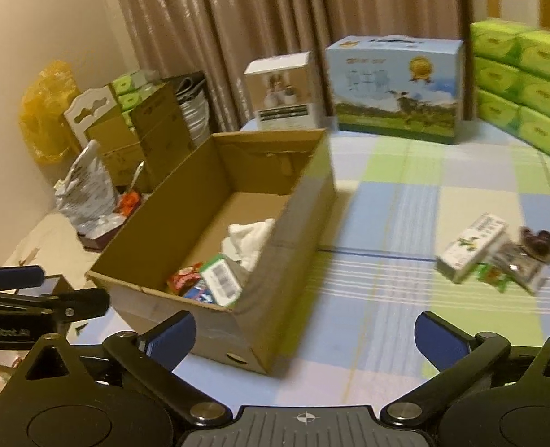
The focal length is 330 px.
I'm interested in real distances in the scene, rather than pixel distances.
Euclidean distance the point at column 464, row 359 to the point at column 538, row 64: 675 mm
nearer of the point at column 105, row 138 and the point at column 106, row 367: The point at column 106, row 367
depth to the point at column 137, row 351: 78 mm
depth reading for the point at column 538, row 64: 438 mm
